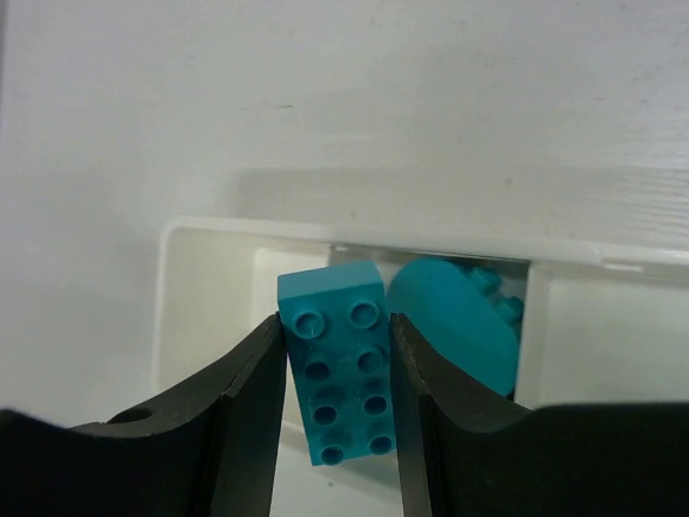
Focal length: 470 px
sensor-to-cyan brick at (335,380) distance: 0.143 meters
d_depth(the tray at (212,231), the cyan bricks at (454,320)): 0.051 meters
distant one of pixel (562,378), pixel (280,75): Pixel (280,75)
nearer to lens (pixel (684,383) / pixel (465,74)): Pixel (684,383)
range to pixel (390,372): 0.133 meters
